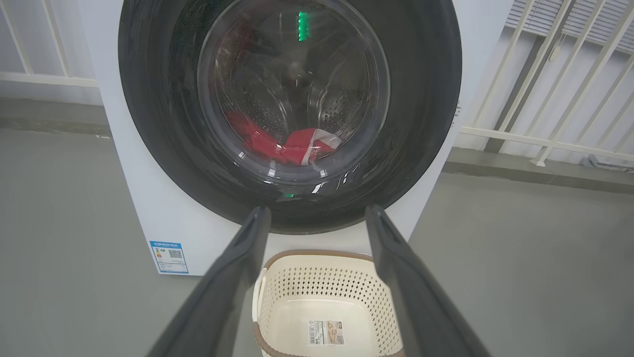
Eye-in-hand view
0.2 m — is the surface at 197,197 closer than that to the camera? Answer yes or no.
no
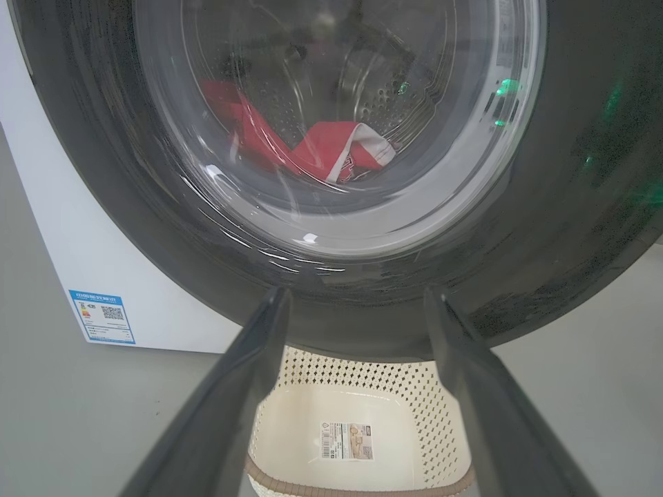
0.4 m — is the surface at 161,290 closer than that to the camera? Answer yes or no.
no
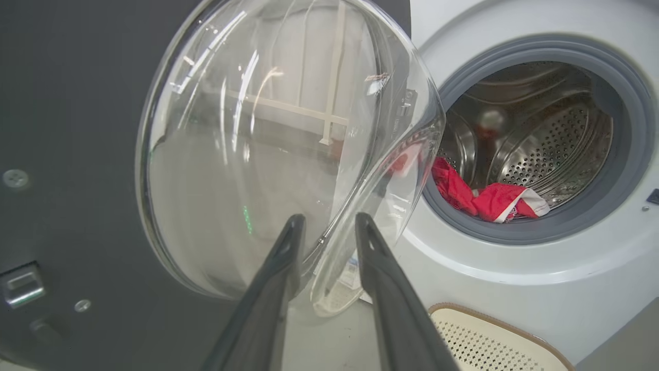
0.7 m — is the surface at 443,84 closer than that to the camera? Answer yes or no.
yes
